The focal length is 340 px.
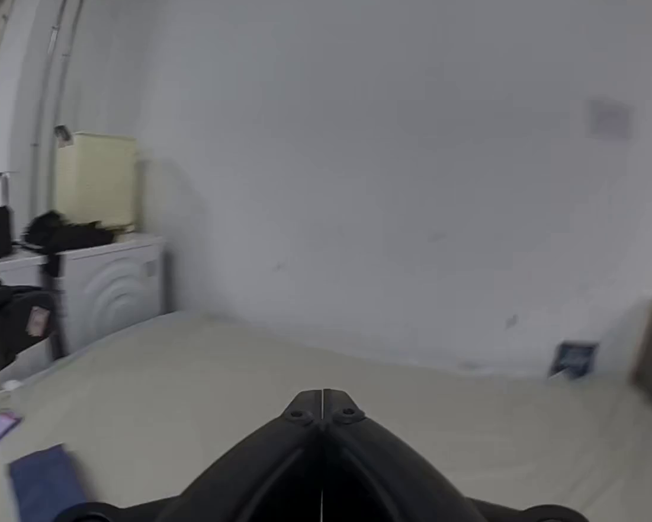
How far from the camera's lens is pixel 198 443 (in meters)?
0.677

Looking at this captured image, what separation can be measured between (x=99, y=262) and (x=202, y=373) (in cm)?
66.8

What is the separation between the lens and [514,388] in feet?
3.213

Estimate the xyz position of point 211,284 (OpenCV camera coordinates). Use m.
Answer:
(-0.574, 0.117, 1.616)

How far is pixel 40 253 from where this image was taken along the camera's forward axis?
955 millimetres

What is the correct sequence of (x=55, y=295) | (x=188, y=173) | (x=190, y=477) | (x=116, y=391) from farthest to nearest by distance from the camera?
(x=188, y=173) → (x=55, y=295) → (x=116, y=391) → (x=190, y=477)

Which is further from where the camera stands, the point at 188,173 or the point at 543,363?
the point at 188,173

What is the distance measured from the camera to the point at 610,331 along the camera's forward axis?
1019 mm

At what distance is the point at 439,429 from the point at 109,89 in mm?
2565

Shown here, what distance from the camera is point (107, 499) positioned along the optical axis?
1.489ft

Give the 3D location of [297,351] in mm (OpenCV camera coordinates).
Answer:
(-106, 336, 1225)

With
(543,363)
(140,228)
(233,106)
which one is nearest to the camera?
(543,363)

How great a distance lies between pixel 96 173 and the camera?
1329 millimetres

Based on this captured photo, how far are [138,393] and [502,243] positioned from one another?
4.302 feet

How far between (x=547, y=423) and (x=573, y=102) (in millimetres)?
1126

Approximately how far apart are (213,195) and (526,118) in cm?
140.5

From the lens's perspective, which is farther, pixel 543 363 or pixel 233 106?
pixel 233 106

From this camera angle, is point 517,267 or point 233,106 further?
point 233,106

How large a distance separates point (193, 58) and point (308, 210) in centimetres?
108.0

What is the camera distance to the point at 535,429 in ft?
2.447

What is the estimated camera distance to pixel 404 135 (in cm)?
121.0

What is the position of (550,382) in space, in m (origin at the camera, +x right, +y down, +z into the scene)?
(0.815, 0.446, 0.999)

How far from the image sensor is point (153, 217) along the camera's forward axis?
1717mm
